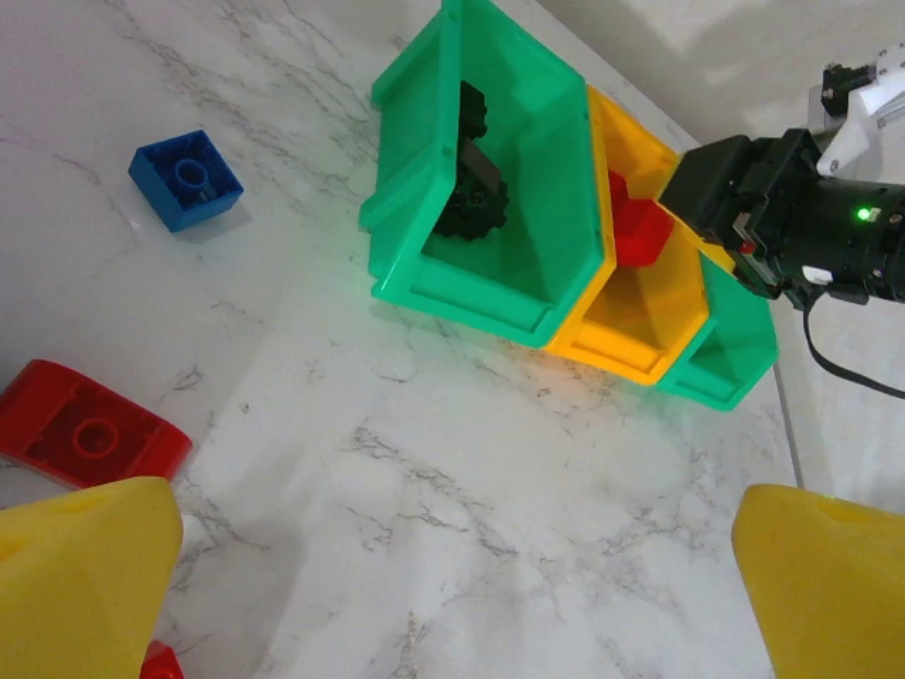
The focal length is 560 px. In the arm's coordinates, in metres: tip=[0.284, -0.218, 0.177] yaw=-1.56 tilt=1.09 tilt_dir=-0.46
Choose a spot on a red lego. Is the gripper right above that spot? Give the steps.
Red lego: pixel (67, 427)
Where the gripper would land: (174, 536)
Offset right in the image ≈ -0.046 m
Offset up in the image ≈ 0.031 m
Image right, in the arm's axes = (cos(yaw), sin(yaw)) = (cos(-1.56), sin(-1.56)) = (0.011, -1.000)
Image up, in the arm's axes = (-sin(yaw), cos(yaw)) = (1.000, 0.011)
Move = offset right × image right + offset up × image up = -0.046 × (0.011, -1.000) + 0.031 × (1.000, 0.011) = (0.030, 0.046) m
Target = tip + move = (0.284, -0.218) + (0.030, 0.046) = (0.314, -0.172) m
Length of the move = √(0.030² + 0.046²) = 0.055 m
Lined up (within 0.02 m)? 0.055 ≥ 0.02, so no
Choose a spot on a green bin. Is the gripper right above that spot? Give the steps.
Green bin: pixel (429, 275)
Where the gripper would land: (174, 536)
Offset right in the image ≈ 0.084 m
Offset up in the image ≈ 0.127 m
Image right, in the arm's axes = (cos(yaw), sin(yaw)) = (cos(-1.56), sin(-1.56)) = (0.011, -1.000)
Image up, in the arm's axes = (-sin(yaw), cos(yaw)) = (1.000, 0.011)
Move = offset right × image right + offset up × image up = 0.084 × (0.011, -1.000) + 0.127 × (1.000, 0.011) = (0.128, -0.083) m
Target = tip + move = (0.284, -0.218) + (0.128, -0.083) = (0.412, -0.301) m
Length of the move = √(0.128² + (-0.083)²) = 0.153 m
Lined up (within 0.02 m)? 0.153 ≥ 0.02, so no
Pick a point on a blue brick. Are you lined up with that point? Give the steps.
Blue brick: pixel (180, 173)
Where the gripper would land: (174, 536)
Offset right in the image ≈ -0.031 m
Offset up in the image ≈ 0.145 m
Image right, in the arm's axes = (cos(yaw), sin(yaw)) = (cos(-1.56), sin(-1.56)) = (0.011, -1.000)
Image up, in the arm's axes = (-sin(yaw), cos(yaw)) = (1.000, 0.011)
Move = offset right × image right + offset up × image up = -0.031 × (0.011, -1.000) + 0.145 × (1.000, 0.011) = (0.145, 0.033) m
Target = tip + move = (0.284, -0.218) + (0.145, 0.033) = (0.429, -0.185) m
Length of the move = √(0.145² + 0.033²) = 0.149 m
Lined up (within 0.02 m)? 0.149 ≥ 0.02, so no
